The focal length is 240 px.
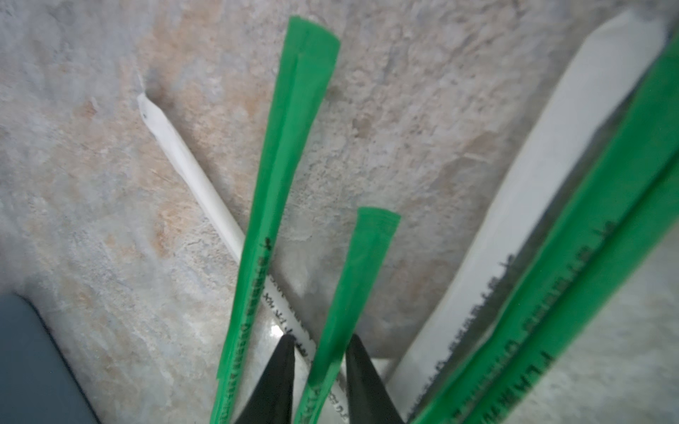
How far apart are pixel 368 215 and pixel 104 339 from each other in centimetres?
17.8

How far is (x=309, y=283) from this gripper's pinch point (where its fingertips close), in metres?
0.025

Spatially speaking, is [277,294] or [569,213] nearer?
[569,213]

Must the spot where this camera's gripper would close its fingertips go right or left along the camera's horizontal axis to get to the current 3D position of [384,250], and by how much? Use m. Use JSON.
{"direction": "right", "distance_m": 0.020}

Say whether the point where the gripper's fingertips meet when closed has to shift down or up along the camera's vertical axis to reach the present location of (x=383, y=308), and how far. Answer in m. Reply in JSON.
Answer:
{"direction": "up", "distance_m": 0.017}

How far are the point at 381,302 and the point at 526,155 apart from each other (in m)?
0.062

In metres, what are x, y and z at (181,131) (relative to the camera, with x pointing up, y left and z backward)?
(0.030, 0.057, -0.095)

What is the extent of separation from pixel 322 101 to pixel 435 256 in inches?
2.38

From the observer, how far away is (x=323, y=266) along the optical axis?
92mm

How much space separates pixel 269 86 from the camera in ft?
0.266

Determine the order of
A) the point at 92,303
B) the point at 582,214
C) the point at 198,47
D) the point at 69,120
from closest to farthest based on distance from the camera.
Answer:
the point at 582,214, the point at 198,47, the point at 69,120, the point at 92,303

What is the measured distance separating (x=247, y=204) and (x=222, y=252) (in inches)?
1.00

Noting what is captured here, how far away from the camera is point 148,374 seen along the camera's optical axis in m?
0.142

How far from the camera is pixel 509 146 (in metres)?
0.067

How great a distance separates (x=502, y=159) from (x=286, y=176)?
6.5 cm

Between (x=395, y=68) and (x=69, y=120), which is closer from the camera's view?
(x=395, y=68)

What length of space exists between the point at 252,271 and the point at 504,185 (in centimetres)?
8.5

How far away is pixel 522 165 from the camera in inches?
2.53

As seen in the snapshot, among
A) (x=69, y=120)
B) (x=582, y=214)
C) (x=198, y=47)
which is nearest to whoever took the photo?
(x=582, y=214)

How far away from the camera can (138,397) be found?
0.151 meters

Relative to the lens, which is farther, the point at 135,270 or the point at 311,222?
the point at 135,270

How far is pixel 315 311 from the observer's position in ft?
0.322

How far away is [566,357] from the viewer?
0.246 ft

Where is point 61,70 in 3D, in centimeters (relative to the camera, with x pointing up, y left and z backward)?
(5.8, 11.6, -10.5)

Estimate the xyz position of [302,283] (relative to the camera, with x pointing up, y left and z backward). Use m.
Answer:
(-0.027, 0.009, -0.097)

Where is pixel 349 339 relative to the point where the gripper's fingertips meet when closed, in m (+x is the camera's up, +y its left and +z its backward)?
(0.008, -0.008, 0.010)

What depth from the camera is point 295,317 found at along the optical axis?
98 mm
